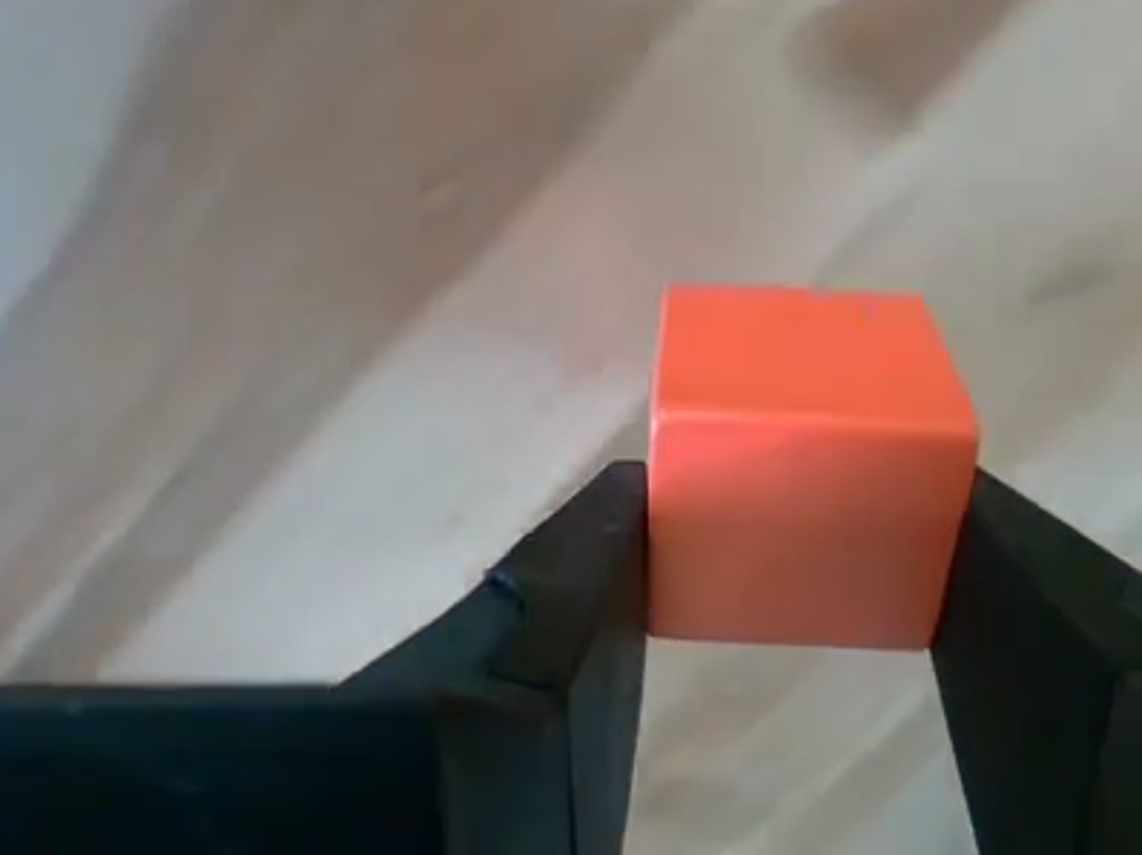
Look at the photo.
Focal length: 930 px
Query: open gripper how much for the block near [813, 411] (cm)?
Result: 3.0 centimetres or so.
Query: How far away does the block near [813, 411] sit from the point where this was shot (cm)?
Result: 8.7 centimetres or so.
